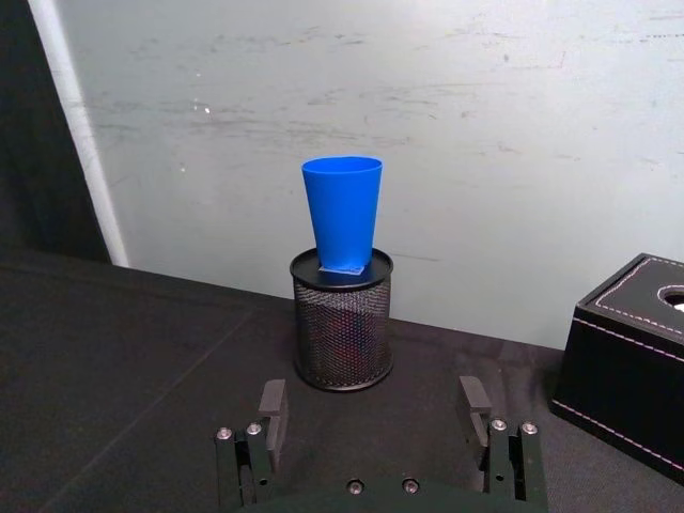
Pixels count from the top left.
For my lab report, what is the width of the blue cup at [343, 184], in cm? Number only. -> 4.9
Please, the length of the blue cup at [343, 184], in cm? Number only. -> 9.8
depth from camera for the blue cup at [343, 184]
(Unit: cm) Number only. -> 30.2
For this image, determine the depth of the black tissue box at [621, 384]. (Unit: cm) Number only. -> 27.0
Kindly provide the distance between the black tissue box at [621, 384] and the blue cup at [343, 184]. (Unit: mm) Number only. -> 227
